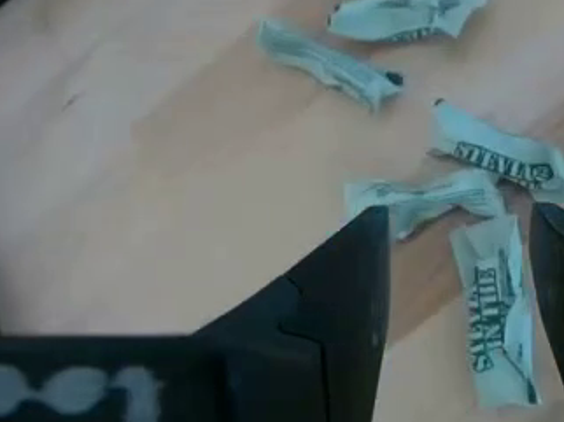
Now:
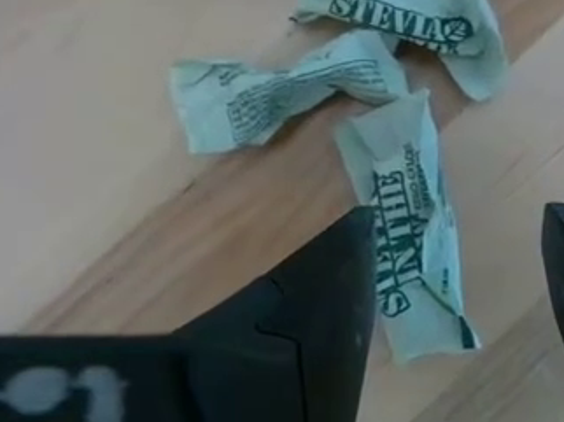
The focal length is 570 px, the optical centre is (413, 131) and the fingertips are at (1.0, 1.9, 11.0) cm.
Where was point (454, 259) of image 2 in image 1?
[528, 337]
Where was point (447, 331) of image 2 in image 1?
[518, 389]
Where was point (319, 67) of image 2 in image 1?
[444, 192]
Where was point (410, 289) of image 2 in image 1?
[494, 354]
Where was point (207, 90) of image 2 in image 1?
[368, 199]
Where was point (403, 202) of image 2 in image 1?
[494, 291]
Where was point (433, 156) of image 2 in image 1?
[518, 261]
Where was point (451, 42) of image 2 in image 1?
[536, 182]
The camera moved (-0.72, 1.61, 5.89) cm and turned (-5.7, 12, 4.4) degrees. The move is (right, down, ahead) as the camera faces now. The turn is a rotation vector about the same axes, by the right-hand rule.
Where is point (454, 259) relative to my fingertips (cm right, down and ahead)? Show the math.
Match in image 1: (528, 337)
Lens distortion: small
With the camera's turn undone = (528, 337) rotated by (5.7, -12, -4.4) degrees = (418, 267)
Parallax in x = 418 - 454 = -36 px
Pixels from centre = 418 - 413 = 5 px
Depth = (focal length * move right - pixels from centre * move ahead) / parallax = (570 * (-0.72) - 5 * 5.89) / (-36) = (-410.4 - 29.45) / (-36) = -439.85 / (-36) = 12.2 cm
Right of the camera = (x - centre x) * depth / focal length = (454 - 413) * 12.2 / 570 = 0.9 cm
Down from the camera = (y - centre y) * depth / focal length = (259 - 131) * 12.2 / 570 = 2.7 cm
From the fingertips = (right, down, depth) - fingertips = (0.9, 2.7, 12.2) - (1.0, 1.9, 11.0) = (-0.1, 0.8, 1.2) cm
Would the fingertips close on that exact spot? maybe
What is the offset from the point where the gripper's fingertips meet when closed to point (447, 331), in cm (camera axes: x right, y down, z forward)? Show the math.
Match in image 1: (518, 389)
Lens distortion: small
With the camera's turn undone = (518, 389) rotated by (5.7, -12, -4.4) degrees = (412, 315)
Parallax in x = 412 - 447 = -35 px
Pixels from centre = 412 - 413 = -1 px
Depth = (focal length * move right - pixels from centre * move ahead) / parallax = (570 * (-0.72) - (-1) * 5.89) / (-35) = (-410.4 - (-5.89)) / (-35) = -404.51 / (-35) = 11.6 cm
Right of the camera = (x - centre x) * depth / focal length = (447 - 413) * 11.6 / 570 = 0.7 cm
Down from the camera = (y - centre y) * depth / focal length = (331 - 131) * 11.6 / 570 = 4.1 cm
From the fingertips = (right, down, depth) - fingertips = (0.7, 4.1, 11.6) - (1.0, 1.9, 11.0) = (-0.3, 2.2, 0.6) cm
Would the fingertips close on that exact spot? no
